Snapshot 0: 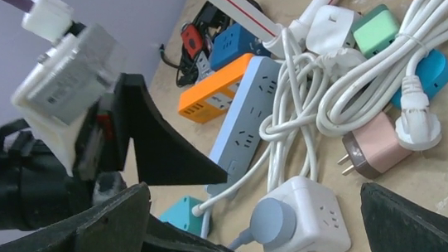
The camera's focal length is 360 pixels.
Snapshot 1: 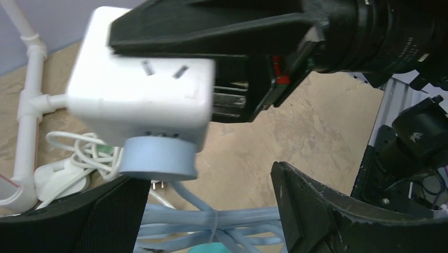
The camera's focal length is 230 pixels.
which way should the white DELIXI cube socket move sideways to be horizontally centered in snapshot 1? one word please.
right
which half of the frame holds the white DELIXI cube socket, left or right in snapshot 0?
right
